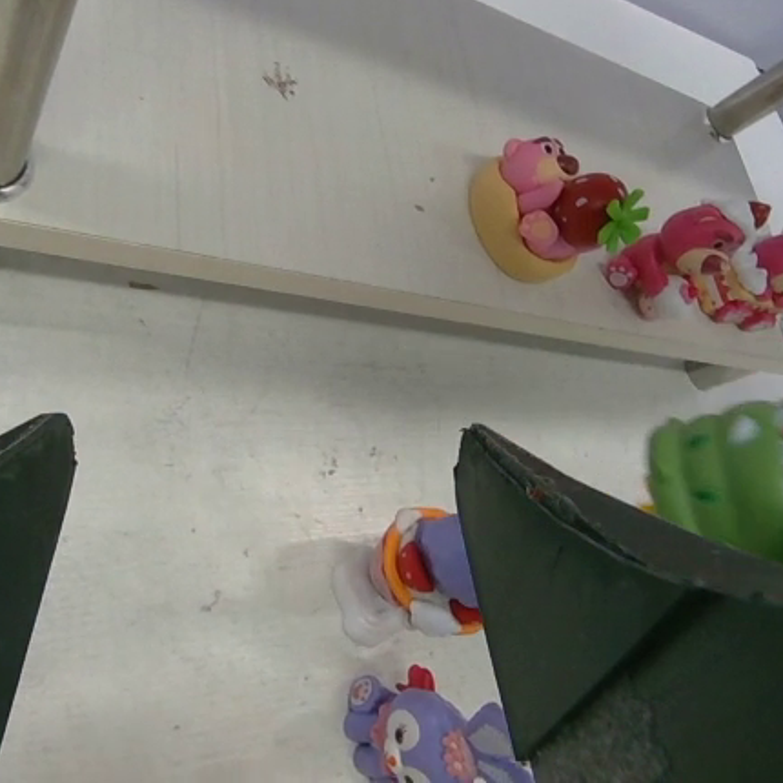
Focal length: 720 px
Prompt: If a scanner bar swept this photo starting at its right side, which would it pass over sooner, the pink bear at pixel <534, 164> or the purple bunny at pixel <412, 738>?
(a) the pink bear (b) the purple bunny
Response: (a) the pink bear

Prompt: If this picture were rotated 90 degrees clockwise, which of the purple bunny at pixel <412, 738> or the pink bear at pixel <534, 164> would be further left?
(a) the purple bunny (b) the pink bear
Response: (a) the purple bunny

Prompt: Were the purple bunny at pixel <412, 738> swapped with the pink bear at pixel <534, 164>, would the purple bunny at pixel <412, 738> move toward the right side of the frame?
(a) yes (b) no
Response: (a) yes

